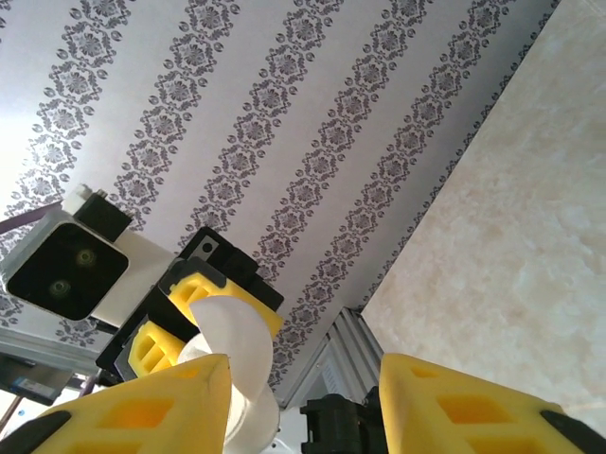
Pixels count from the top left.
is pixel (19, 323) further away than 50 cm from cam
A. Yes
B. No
A
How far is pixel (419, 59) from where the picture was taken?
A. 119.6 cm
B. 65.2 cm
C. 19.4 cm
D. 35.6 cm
B
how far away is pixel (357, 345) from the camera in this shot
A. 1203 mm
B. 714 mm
B
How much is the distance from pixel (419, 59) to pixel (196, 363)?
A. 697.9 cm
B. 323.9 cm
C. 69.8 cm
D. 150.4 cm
C
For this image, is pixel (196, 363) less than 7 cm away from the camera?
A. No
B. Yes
A
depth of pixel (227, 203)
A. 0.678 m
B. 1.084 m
A
